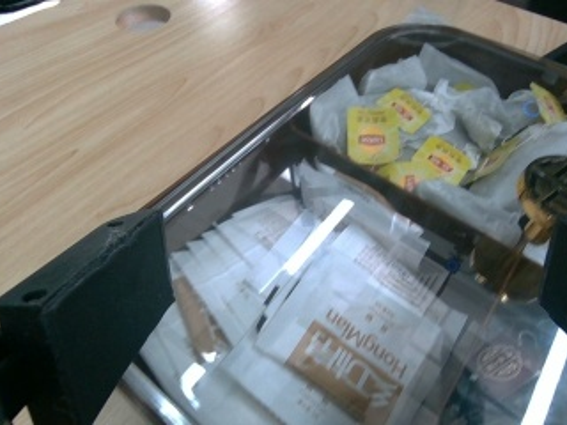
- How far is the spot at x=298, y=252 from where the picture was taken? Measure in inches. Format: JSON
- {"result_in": 7.1}
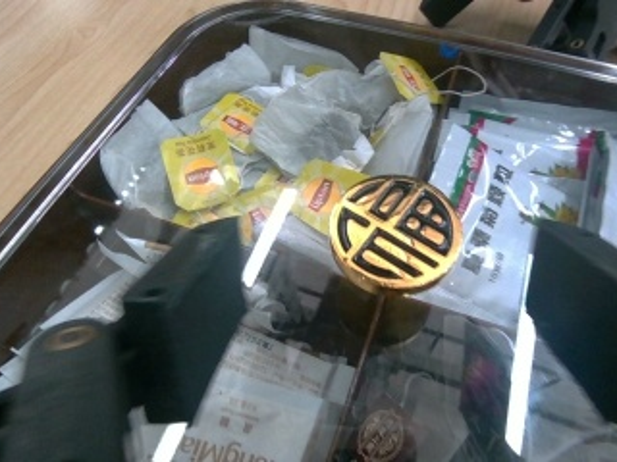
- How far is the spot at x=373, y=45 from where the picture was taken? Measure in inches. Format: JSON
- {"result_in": 7.9}
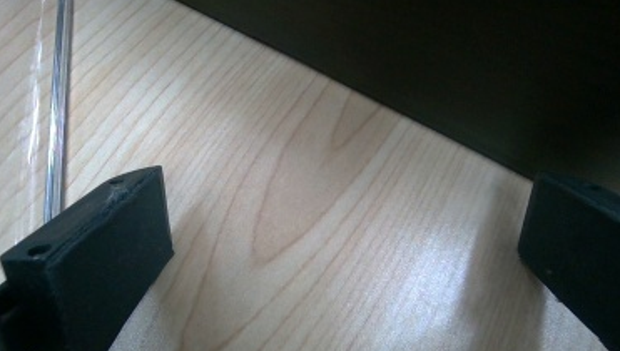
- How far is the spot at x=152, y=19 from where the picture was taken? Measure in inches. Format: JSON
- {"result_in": 5.1}
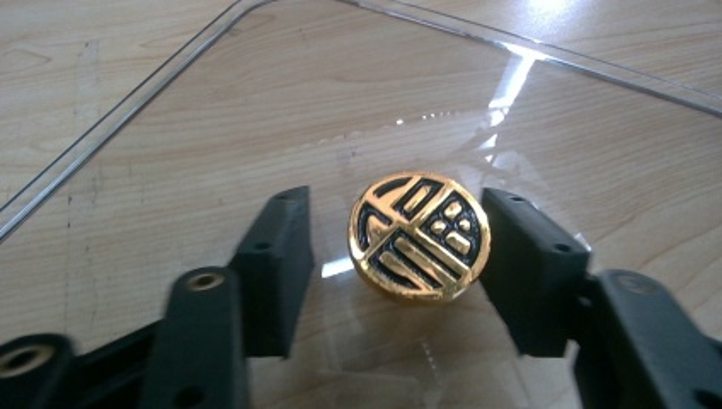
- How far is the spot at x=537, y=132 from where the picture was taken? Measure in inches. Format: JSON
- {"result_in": 5.7}
